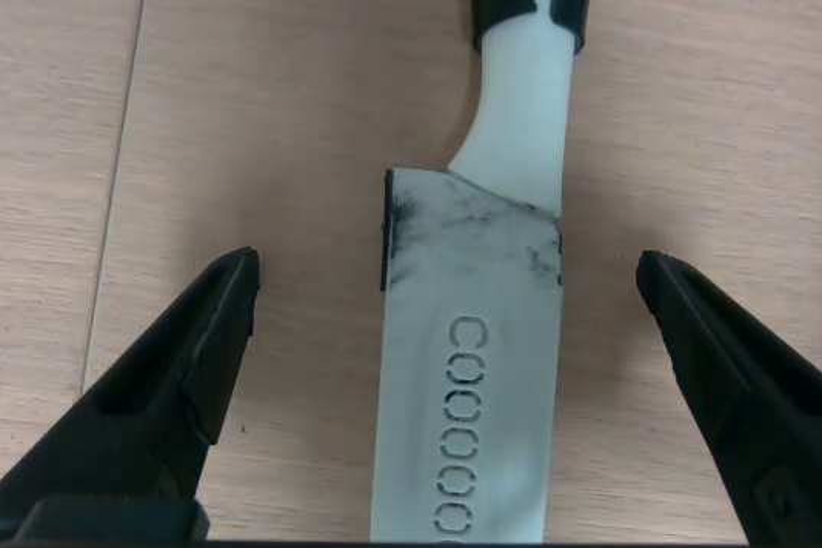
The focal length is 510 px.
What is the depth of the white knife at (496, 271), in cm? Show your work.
Physical span ≈ 4.3 cm
Opposite edges: (383, 263), (562, 277)
Span in the image = sqrt((562 - 383)^2 + (277 - 263)^2) = 180 px
Depth = focal length * physical span / span in the image = 510 * 4.3 / 180 = 12.2 cm
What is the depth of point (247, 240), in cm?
14.1
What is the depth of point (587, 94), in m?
0.147
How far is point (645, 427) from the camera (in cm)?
14.1
